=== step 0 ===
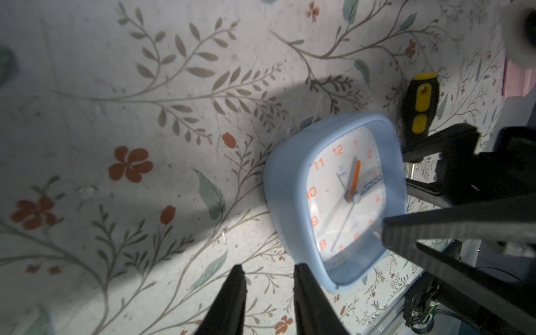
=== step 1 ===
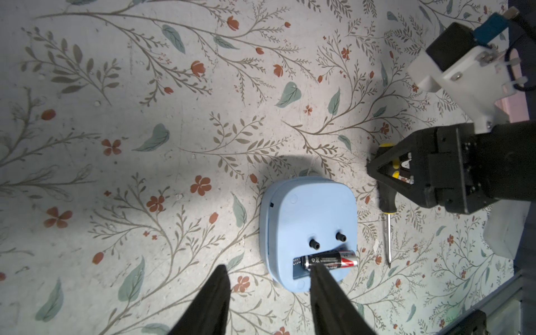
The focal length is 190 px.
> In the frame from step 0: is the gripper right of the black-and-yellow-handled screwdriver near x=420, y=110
no
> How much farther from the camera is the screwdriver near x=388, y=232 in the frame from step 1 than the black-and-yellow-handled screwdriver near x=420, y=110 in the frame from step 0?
79 millimetres
